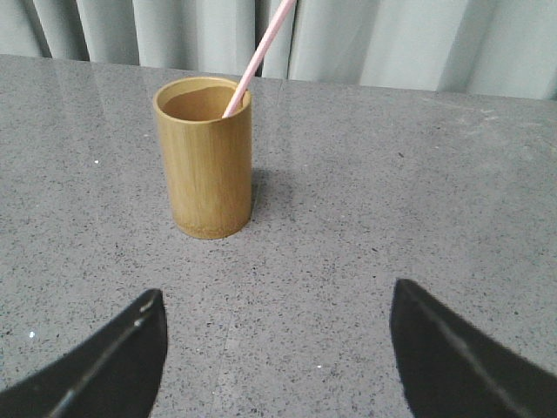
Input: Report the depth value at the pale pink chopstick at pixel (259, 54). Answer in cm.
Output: 35.4 centimetres
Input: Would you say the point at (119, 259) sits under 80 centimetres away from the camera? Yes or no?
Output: yes
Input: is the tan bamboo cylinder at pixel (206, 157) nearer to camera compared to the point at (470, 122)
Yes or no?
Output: yes
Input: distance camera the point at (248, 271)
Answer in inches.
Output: 15.0 inches
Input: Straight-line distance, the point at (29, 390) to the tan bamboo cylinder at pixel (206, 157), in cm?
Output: 28.1 centimetres
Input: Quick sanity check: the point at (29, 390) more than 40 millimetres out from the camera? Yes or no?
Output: yes
